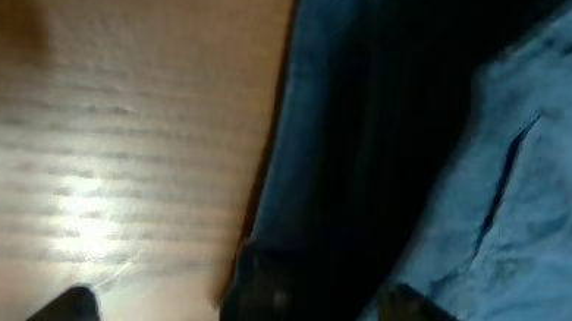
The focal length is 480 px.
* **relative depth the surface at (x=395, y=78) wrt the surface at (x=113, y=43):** 47 mm
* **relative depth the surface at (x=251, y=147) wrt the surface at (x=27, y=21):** 51 mm
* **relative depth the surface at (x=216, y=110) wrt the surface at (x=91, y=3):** 32 mm
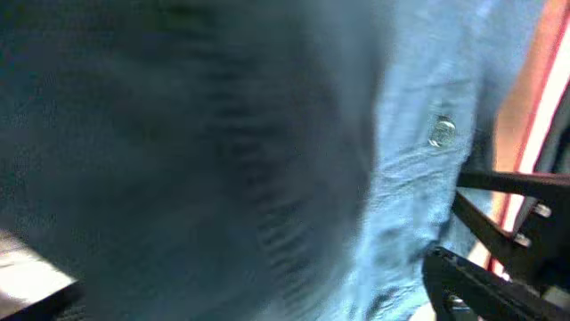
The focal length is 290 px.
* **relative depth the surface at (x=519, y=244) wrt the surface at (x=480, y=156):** -63 mm
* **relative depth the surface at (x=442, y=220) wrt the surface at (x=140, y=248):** 117 mm
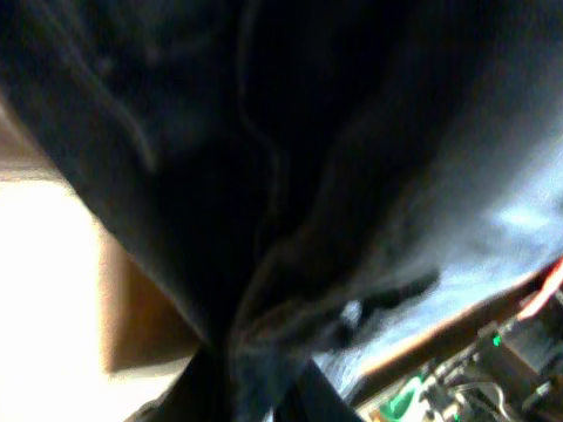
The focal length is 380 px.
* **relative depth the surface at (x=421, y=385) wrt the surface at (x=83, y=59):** 394 mm
